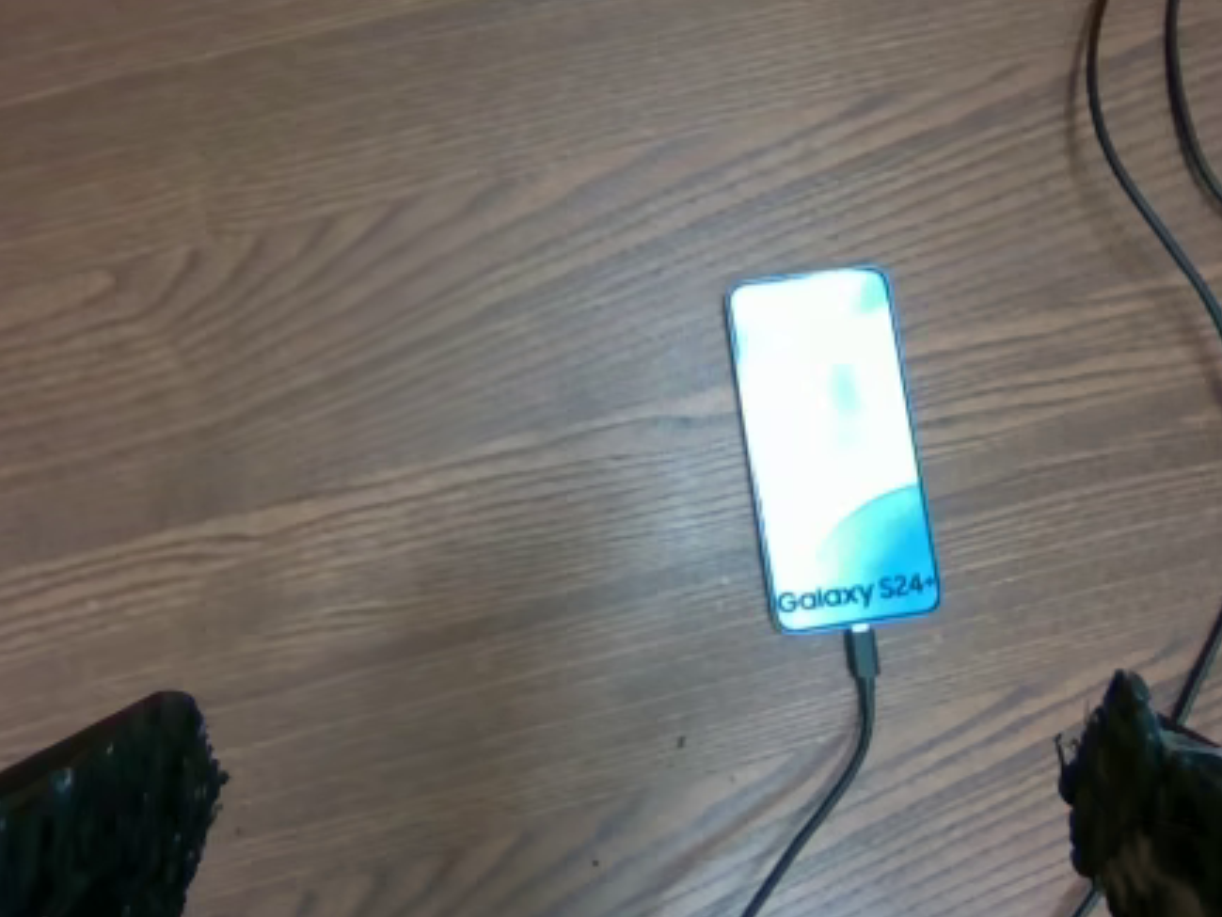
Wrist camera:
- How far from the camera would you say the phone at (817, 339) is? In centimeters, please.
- ~41.4 centimeters
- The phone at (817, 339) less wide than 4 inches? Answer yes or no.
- Yes
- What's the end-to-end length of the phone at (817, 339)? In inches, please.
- ~6.2 inches
